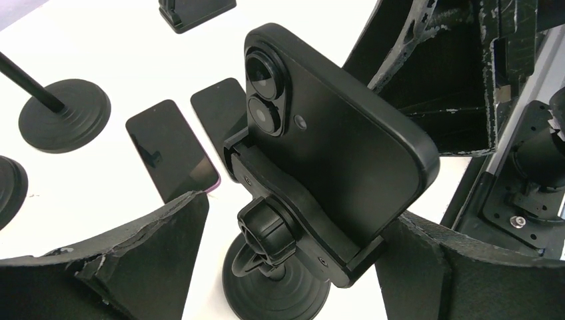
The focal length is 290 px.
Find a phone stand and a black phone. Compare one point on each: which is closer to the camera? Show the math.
Phone stand: pixel (65, 111), depth ≈ 37.8 cm
Black phone: pixel (334, 136), depth ≈ 8.0 cm
Depths: 8.0 < 37.8
Closer: black phone
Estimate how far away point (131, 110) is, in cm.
39.5
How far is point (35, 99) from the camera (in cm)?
38.6
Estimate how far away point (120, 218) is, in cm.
33.2
